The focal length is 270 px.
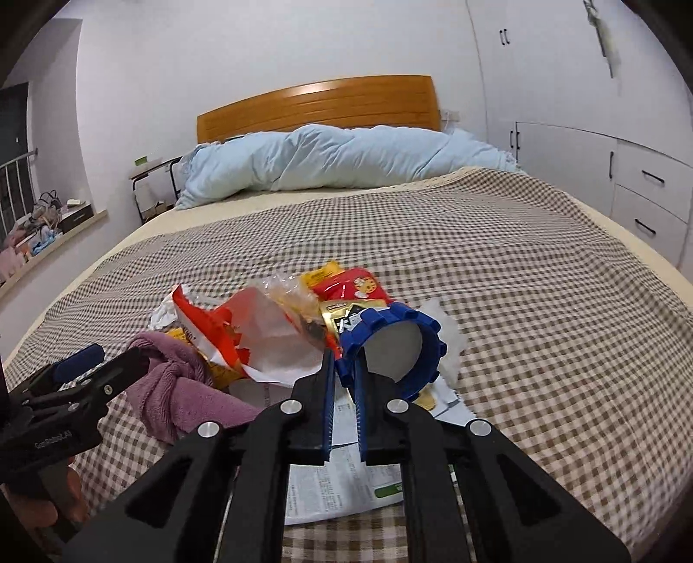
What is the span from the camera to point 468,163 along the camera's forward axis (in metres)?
0.67

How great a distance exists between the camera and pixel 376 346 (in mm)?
132

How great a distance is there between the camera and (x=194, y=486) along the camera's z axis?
0.140 ft

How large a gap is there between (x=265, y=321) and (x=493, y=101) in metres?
2.16

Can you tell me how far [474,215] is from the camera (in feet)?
1.57

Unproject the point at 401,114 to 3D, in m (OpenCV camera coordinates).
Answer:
(0.390, -1.192, 1.534)

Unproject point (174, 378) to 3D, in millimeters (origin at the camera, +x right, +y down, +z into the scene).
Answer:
(-119, 64, 152)

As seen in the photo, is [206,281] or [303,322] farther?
[206,281]

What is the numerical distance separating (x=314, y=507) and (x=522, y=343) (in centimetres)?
21.8

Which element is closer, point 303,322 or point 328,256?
point 303,322

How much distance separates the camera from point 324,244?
428mm

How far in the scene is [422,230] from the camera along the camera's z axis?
43.6cm

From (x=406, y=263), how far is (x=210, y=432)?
32.3cm

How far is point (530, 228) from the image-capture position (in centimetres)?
40.3

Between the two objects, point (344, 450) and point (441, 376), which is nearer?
point (344, 450)

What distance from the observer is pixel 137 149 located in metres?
1.40

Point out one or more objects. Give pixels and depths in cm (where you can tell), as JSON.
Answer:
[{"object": "printed white leaflet", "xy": [338, 481], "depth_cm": 12.8}, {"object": "torn red snack bag", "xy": [217, 325], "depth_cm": 17.4}, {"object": "notched blue plastic ring", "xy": [429, 347]}]

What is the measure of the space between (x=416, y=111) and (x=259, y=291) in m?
1.90
